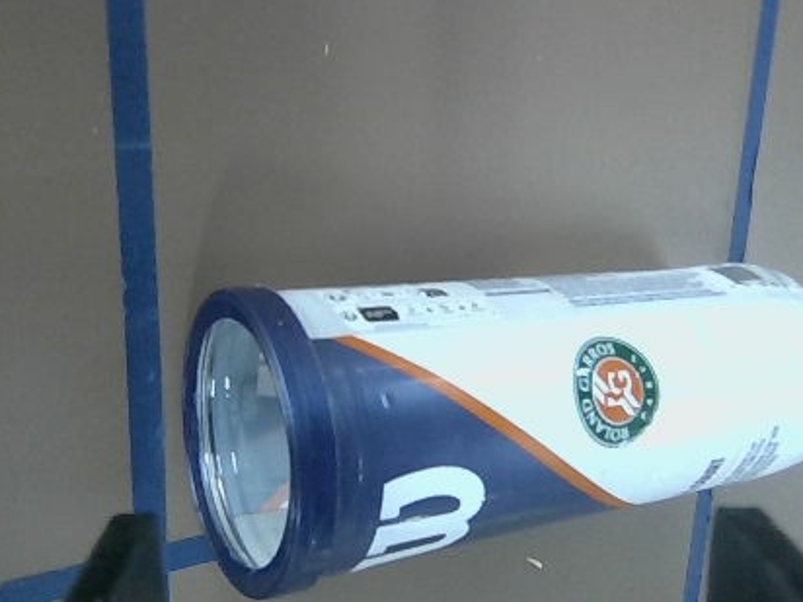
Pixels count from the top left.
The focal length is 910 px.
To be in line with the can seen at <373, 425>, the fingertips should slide one centimetre to the left.
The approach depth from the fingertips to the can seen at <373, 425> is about five centimetres.
